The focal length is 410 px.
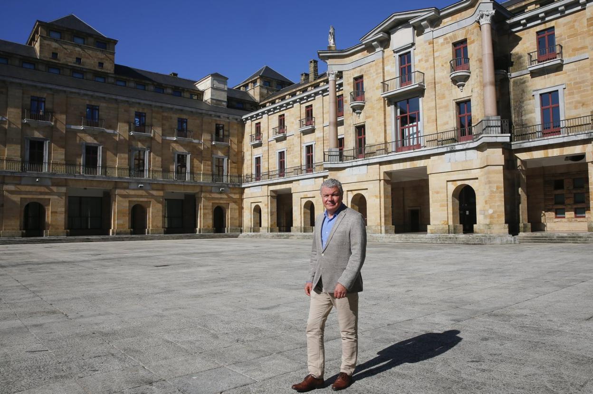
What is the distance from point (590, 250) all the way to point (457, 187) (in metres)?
9.48

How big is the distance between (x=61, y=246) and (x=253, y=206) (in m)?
20.4

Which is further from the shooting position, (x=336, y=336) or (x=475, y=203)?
(x=475, y=203)

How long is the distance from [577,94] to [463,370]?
933 inches

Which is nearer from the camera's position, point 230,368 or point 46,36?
point 230,368

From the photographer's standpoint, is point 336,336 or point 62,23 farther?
point 62,23

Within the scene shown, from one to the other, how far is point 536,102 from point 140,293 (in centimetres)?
2395

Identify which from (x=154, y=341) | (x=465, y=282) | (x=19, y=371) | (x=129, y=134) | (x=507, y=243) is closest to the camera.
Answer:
(x=19, y=371)

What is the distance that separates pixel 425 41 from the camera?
2647 cm

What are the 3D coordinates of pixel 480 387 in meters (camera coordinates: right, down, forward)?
(1.47, 1.52, 3.28)

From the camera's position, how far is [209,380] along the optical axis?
11.4 feet

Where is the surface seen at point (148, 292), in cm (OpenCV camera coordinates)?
(-278, 179, 769)

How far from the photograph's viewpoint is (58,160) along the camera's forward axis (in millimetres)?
33969

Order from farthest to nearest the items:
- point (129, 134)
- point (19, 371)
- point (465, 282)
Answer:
point (129, 134) > point (465, 282) > point (19, 371)

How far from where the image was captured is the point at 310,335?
136 inches

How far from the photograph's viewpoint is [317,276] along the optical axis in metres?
3.59

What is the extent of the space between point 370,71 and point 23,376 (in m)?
29.2

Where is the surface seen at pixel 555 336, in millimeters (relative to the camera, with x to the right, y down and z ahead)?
(2882, 1553, 4574)

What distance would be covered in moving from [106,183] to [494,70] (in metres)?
31.1

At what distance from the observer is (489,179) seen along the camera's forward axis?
21.9m

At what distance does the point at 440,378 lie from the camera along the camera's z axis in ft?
11.4

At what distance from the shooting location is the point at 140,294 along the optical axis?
7.55 meters

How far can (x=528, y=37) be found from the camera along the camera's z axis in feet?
78.4
